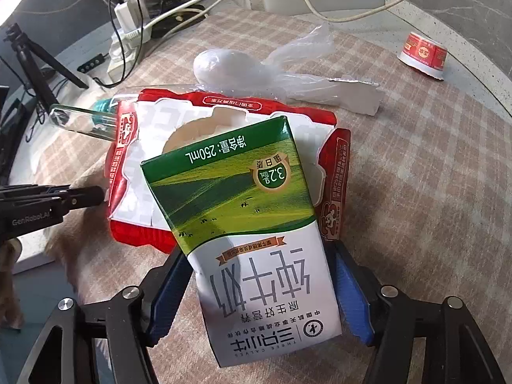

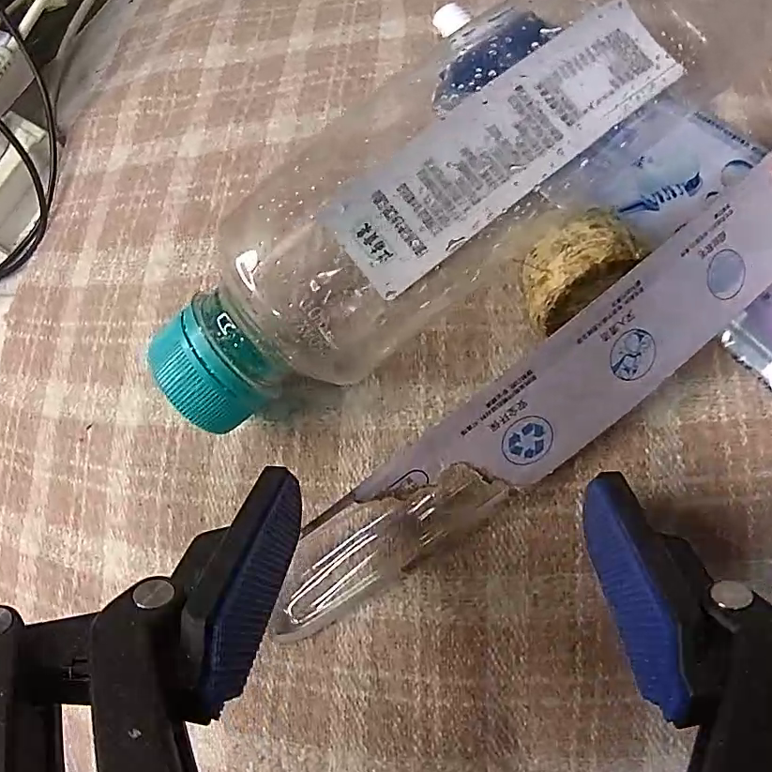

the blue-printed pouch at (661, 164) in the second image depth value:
154 millimeters
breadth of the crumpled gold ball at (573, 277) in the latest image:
18 millimeters
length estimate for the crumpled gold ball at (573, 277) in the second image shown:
28 millimeters
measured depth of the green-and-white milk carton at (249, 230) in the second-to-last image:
94 millimeters
